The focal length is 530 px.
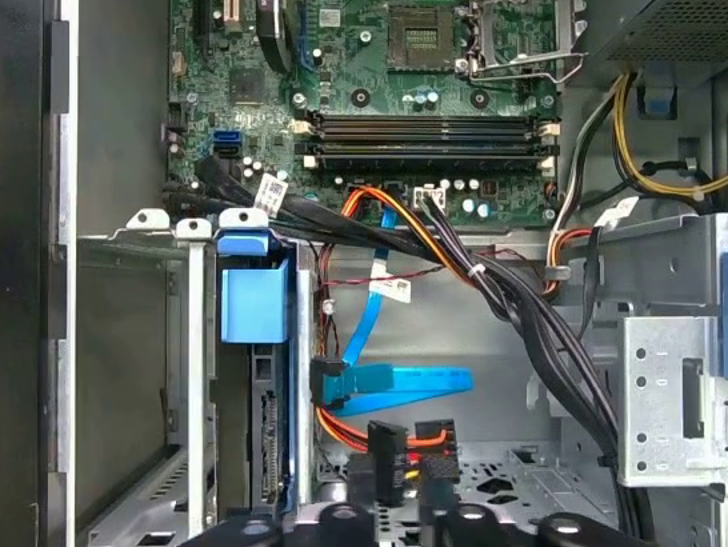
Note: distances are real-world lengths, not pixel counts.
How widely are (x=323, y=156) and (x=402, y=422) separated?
17.6cm

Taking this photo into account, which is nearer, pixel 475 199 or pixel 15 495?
pixel 15 495

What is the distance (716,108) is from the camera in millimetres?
344

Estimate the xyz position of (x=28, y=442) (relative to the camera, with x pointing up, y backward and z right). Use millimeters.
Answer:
(-55, -170, -109)

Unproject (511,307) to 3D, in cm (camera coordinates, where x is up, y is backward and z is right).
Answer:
(-1.7, -26.8, 7.5)

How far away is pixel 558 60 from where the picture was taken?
0.313 m

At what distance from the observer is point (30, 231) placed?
6.74 inches

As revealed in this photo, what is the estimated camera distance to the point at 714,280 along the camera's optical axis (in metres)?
0.190

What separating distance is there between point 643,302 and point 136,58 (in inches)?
11.19

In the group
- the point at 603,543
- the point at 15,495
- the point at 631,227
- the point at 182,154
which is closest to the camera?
the point at 603,543

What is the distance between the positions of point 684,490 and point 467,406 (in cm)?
15.4

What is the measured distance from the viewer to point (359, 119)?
0.325 metres

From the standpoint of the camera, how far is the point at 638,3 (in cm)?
25.4

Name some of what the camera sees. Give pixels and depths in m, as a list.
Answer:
- disk (250, 302): 0.188 m
- motherboard (408, 83): 0.334 m

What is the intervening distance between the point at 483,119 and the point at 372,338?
0.155m

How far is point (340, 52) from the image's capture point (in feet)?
1.093

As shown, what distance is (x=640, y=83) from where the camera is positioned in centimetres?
33.9

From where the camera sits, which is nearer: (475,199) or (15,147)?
(15,147)
